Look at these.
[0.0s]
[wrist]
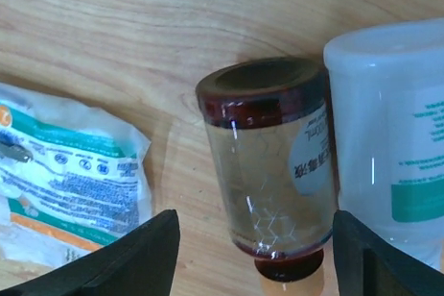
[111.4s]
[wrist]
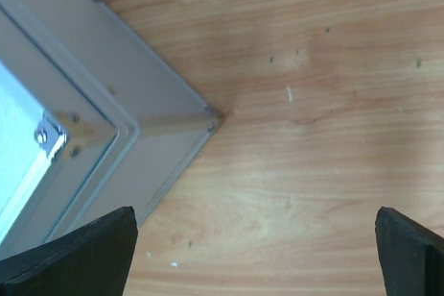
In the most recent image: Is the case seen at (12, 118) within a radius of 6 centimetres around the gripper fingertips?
No
